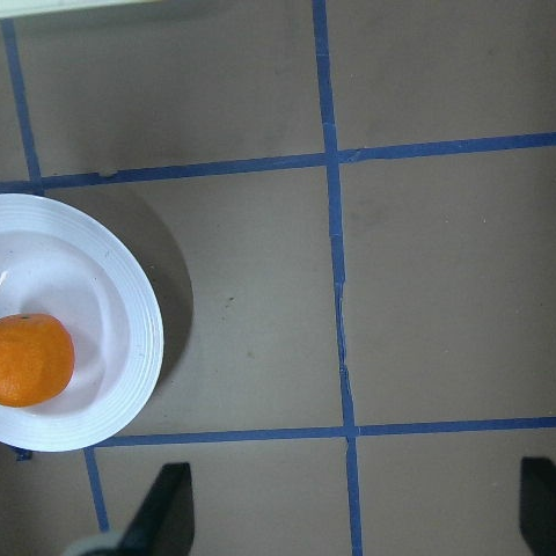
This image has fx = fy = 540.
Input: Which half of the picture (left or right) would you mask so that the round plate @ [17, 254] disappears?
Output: left
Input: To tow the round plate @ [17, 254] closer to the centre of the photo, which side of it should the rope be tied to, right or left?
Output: right
